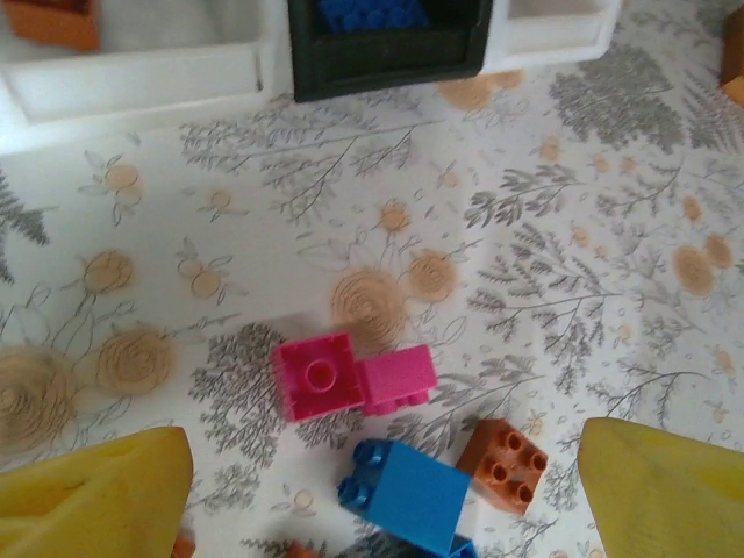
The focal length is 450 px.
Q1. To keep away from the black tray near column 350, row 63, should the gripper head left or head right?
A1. right

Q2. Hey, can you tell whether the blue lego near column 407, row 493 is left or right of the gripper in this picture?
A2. right

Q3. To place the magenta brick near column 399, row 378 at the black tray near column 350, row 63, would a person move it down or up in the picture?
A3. up

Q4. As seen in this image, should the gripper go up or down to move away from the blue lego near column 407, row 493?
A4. up

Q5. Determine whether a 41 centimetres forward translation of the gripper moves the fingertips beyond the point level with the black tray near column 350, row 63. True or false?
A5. true

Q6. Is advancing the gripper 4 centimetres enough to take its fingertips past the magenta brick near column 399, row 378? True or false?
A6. false

